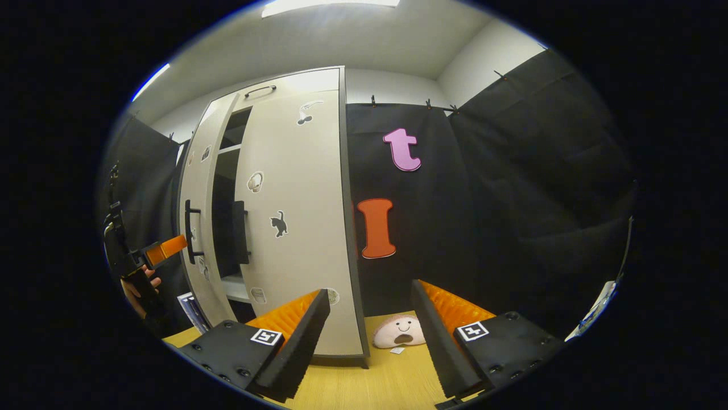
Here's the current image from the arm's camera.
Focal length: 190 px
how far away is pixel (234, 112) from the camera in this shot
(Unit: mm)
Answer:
377 millimetres.
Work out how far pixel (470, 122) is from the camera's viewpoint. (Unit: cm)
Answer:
84 centimetres.
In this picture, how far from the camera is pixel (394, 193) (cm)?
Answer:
88 centimetres.
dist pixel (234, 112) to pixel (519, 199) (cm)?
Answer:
119 centimetres.
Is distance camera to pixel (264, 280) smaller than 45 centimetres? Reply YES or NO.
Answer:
YES.
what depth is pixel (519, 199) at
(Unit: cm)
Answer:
62 centimetres.
